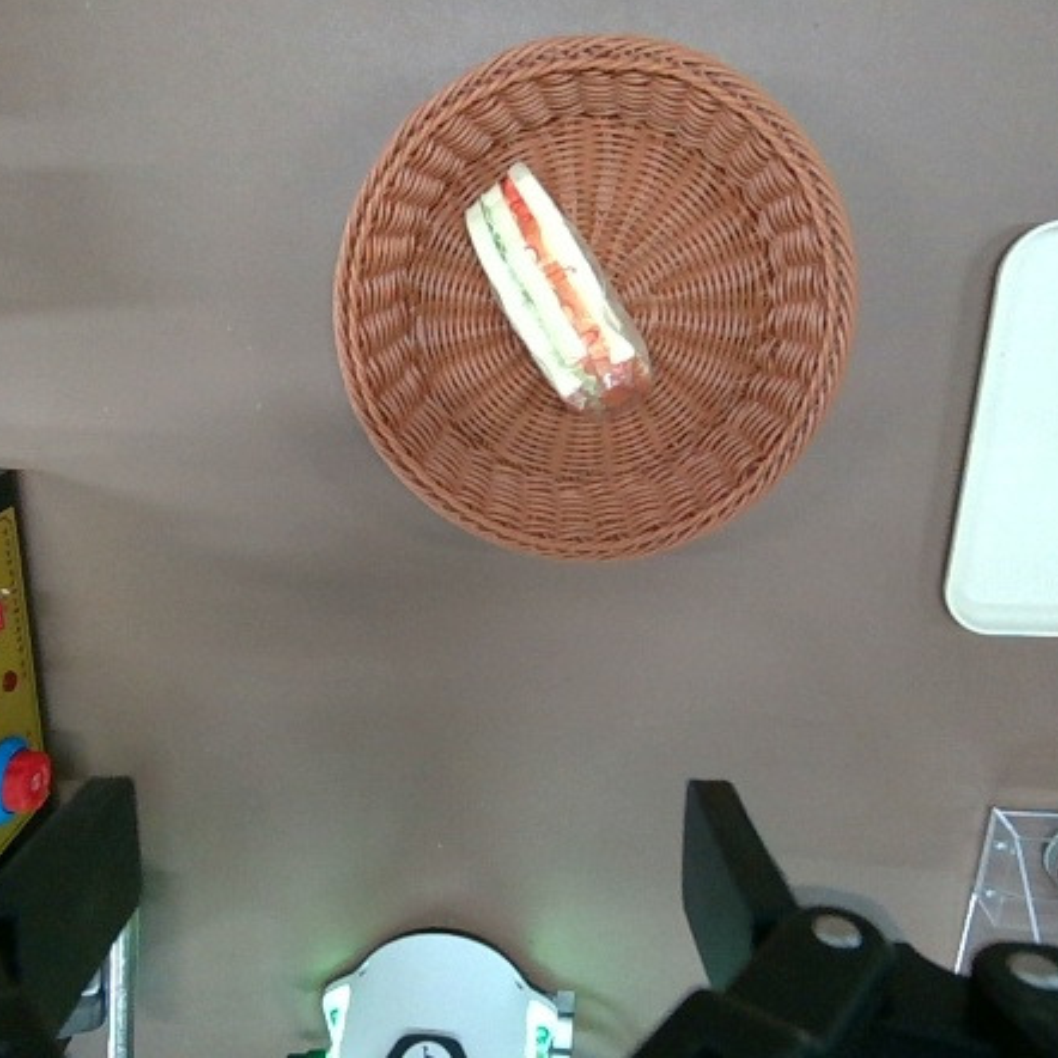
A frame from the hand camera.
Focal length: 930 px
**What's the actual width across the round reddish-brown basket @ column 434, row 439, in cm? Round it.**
Approximately 29 cm.

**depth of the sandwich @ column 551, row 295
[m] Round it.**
Roughly 0.47 m.

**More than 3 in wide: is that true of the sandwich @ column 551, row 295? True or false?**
False.

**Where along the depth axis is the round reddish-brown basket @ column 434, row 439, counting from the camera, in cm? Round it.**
Maybe 58 cm.

